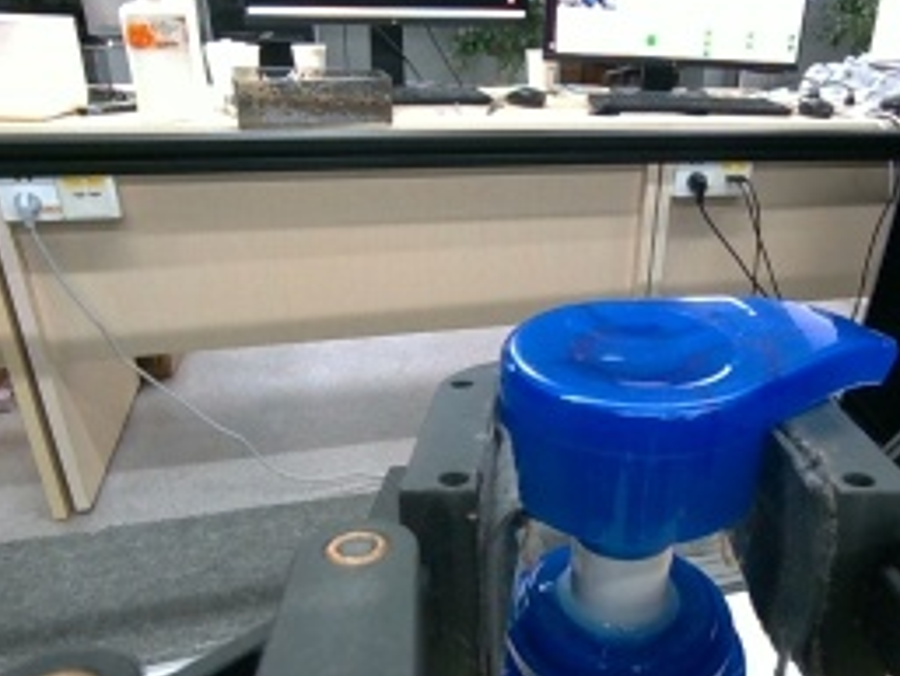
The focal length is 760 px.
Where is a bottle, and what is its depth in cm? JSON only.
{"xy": [159, 26], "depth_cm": 121.4}
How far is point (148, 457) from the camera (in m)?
1.717
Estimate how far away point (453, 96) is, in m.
1.634
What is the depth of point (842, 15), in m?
4.989
